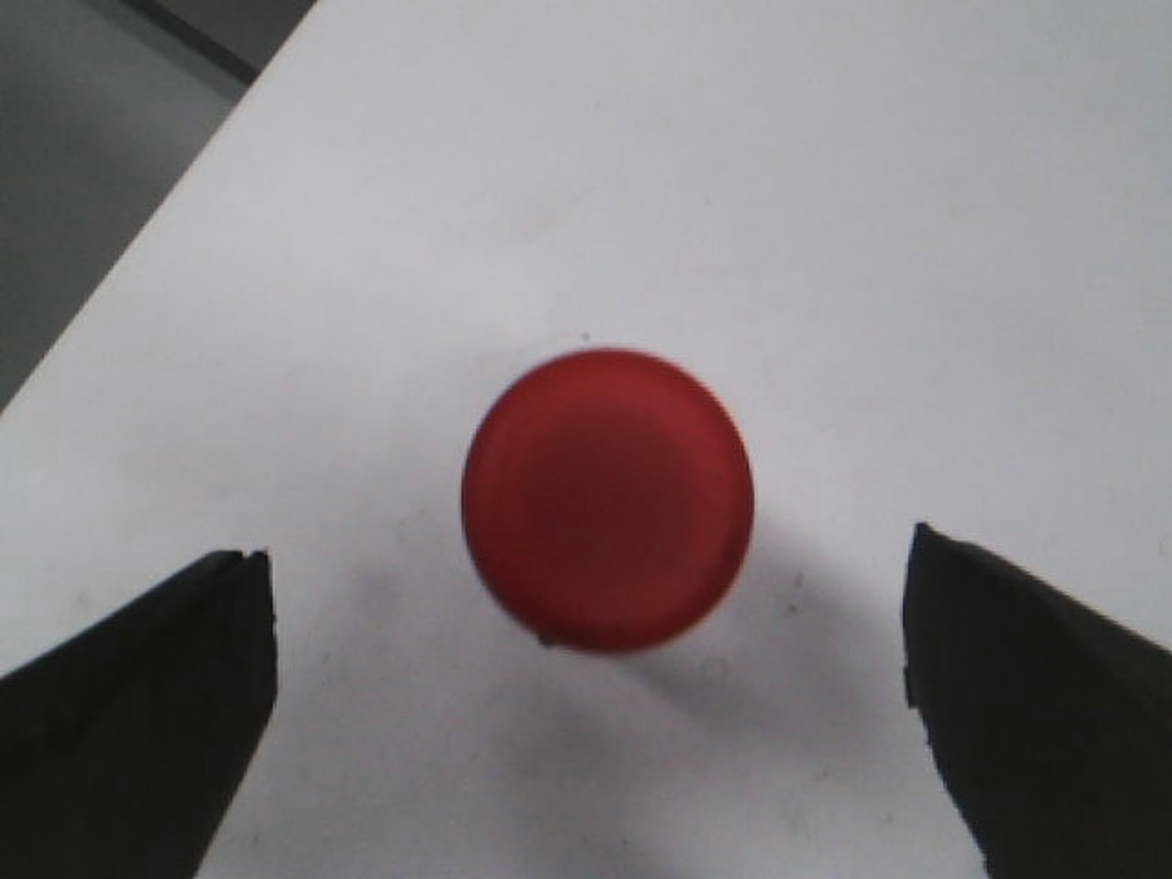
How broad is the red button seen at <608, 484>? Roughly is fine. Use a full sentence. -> The real-world width of the red button seen at <608, 484> is close to 0.04 metres.
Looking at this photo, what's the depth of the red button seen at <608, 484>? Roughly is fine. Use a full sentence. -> From the viewpoint of this photo, the red button seen at <608, 484> is 0.12 metres away.
